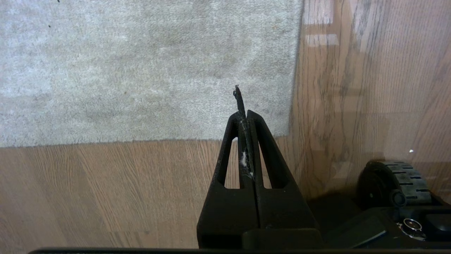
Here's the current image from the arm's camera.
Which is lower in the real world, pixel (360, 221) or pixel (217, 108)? Pixel (217, 108)
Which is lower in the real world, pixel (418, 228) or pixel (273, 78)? Pixel (273, 78)
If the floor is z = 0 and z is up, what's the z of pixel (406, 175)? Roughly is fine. Roughly 0.09 meters
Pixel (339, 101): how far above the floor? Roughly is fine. Roughly 0.00 meters
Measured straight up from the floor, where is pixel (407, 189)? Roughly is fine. Roughly 0.12 meters
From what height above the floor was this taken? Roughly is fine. Roughly 0.46 meters
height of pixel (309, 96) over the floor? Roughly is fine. Roughly 0.00 meters
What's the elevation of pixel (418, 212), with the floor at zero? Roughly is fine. Roughly 0.18 meters
